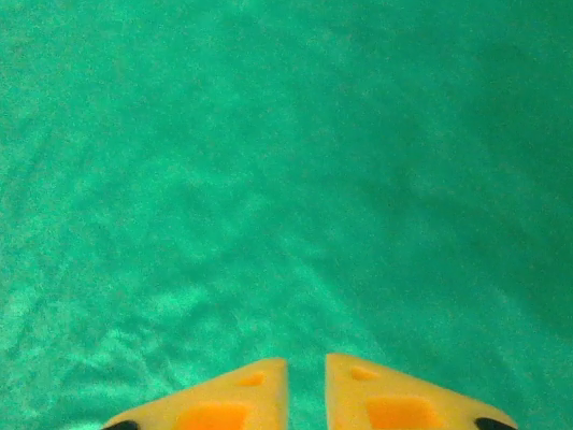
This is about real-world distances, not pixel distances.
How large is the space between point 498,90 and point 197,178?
10.9 centimetres

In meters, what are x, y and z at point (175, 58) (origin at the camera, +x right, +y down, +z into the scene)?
(-0.043, -0.061, 0.164)

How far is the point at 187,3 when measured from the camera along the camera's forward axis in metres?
0.158

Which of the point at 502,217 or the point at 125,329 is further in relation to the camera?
the point at 125,329

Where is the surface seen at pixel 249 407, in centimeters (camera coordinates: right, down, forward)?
(-0.6, 3.2, 6.9)

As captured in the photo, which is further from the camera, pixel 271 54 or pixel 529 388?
pixel 271 54

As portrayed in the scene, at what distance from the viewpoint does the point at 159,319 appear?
0.186 metres

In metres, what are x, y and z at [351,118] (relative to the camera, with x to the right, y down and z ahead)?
(0.021, -0.031, 0.133)

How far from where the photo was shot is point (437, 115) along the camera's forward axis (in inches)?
4.73

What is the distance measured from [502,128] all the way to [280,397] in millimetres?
90

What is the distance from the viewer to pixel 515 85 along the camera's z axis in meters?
0.109

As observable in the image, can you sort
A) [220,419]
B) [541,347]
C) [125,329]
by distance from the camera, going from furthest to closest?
1. [125,329]
2. [541,347]
3. [220,419]

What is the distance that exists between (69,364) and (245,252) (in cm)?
13.6

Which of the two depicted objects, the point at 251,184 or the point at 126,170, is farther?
the point at 126,170

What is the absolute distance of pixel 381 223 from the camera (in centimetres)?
13.2

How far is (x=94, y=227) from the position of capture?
20.0 centimetres

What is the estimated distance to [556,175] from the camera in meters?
0.107

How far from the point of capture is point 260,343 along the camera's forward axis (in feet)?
0.527

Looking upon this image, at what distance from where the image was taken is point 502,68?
11.0cm

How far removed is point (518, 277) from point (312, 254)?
6.4cm

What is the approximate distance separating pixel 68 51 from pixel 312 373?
17.5 centimetres

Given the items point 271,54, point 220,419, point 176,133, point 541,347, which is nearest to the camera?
point 220,419

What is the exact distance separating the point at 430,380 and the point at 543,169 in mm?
71
